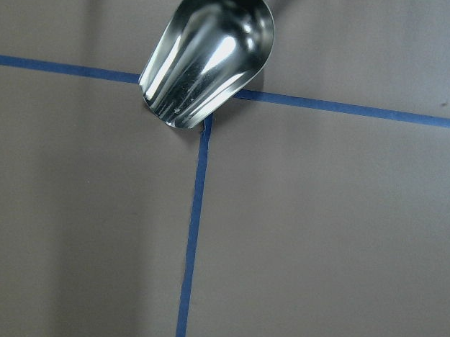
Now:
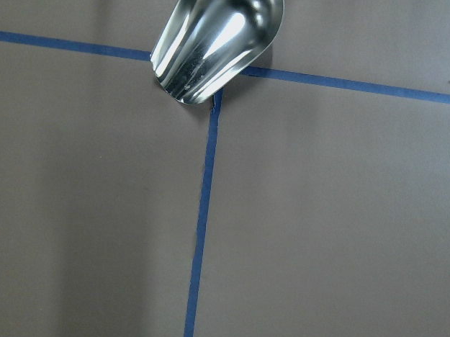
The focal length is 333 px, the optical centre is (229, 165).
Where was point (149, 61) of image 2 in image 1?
[138, 84]
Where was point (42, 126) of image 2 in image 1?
[29, 149]
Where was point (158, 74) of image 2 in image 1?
[148, 97]
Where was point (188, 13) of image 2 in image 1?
[178, 35]
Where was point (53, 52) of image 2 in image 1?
[40, 75]
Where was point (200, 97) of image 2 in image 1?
[191, 121]
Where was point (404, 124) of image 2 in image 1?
[397, 147]
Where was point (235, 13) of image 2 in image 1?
[226, 36]
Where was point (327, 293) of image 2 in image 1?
[319, 319]
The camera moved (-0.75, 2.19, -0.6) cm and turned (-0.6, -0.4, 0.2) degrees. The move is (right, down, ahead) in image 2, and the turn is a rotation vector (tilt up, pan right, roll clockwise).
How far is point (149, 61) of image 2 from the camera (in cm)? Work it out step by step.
Same point in image 1: (138, 84)
Lens distortion: small
With the camera's turn undone = (138, 84) rotated by (0.6, 0.4, -0.2) degrees = (140, 81)
Shift in y = 81 - 61 = 20 px
Pixels from centre = 81 - 165 = -84 px
Depth = (focal length * move down - pixels from centre * move ahead) / shift = (333 * 2.19 - (-84) * (-0.6)) / 20 = (729.27 - 50.4) / 20 = 678.87 / 20 = 33.9 cm
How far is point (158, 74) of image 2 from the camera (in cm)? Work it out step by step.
Same point in image 1: (148, 97)
Lens distortion: small
With the camera's turn undone = (148, 97) rotated by (0.6, 0.4, -0.2) degrees = (150, 94)
Shift in y = 94 - 74 = 20 px
Pixels from centre = 94 - 165 = -71 px
Depth = (focal length * move down - pixels from centre * move ahead) / shift = (333 * 2.19 - (-71) * (-0.6)) / 20 = (729.27 - 42.6) / 20 = 686.67 / 20 = 34.3 cm
